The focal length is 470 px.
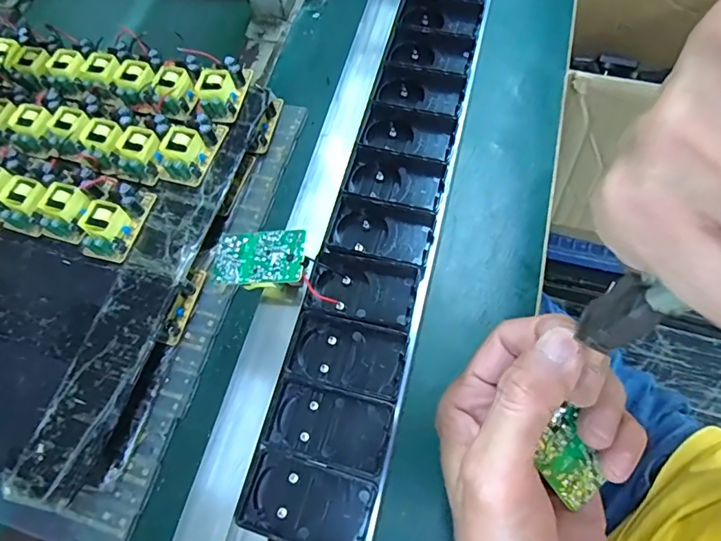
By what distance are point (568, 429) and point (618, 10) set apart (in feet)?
2.901

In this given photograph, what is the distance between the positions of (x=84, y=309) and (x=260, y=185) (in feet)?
0.569

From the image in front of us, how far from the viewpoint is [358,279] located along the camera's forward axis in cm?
32.7

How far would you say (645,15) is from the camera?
81.5cm

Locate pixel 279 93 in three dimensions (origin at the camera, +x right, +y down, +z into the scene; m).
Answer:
(-0.081, -0.177, 0.473)

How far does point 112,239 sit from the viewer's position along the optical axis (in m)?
0.361

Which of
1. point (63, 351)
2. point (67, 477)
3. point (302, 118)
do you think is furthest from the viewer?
point (302, 118)

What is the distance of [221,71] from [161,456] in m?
0.316

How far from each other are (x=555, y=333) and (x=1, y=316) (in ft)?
1.282

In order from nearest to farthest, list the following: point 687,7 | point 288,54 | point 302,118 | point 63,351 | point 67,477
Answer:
1. point 67,477
2. point 63,351
3. point 302,118
4. point 288,54
5. point 687,7

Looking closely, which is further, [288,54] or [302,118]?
[288,54]

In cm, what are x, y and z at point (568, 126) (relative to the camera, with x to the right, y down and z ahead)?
(24.2, -16.8, 55.2)

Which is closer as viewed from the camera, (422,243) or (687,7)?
(422,243)

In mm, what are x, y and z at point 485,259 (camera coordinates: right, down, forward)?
(104, -9, 395)

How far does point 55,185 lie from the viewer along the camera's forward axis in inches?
14.91

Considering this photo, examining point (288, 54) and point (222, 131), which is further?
point (288, 54)

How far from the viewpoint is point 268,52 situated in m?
0.505

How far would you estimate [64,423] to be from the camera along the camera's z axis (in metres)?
0.322

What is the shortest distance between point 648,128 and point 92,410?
0.355 meters

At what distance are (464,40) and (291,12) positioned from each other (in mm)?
235

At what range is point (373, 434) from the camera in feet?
0.954

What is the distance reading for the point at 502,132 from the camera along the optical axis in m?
0.441

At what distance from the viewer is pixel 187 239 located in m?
0.371
